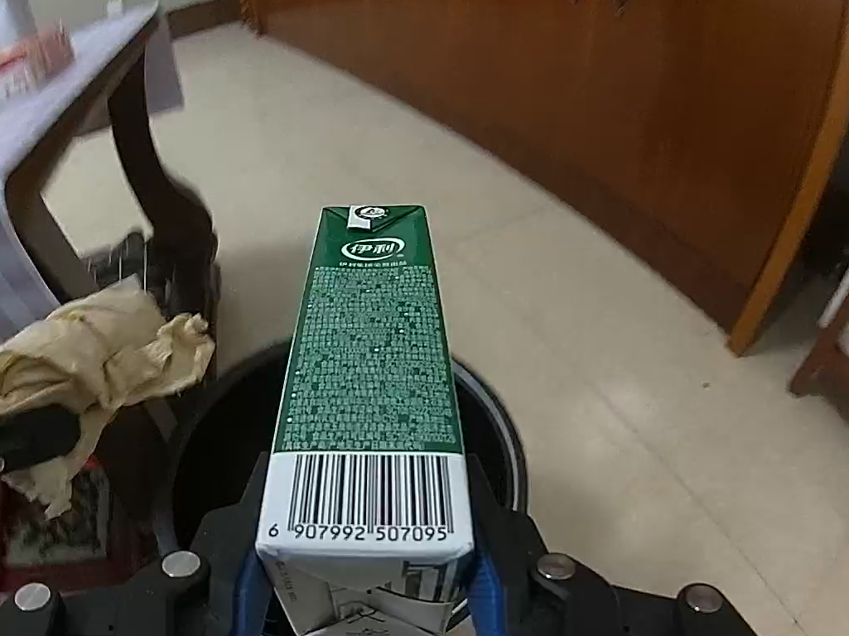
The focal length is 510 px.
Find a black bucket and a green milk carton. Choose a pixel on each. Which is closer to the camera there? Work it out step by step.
Black bucket: at (224, 436), depth ≈ 37.4 cm
Green milk carton: at (366, 541), depth ≈ 8.0 cm
Depths: 8.0 < 37.4
Answer: green milk carton
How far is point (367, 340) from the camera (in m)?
0.118
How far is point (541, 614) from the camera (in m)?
0.068
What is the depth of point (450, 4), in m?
0.891
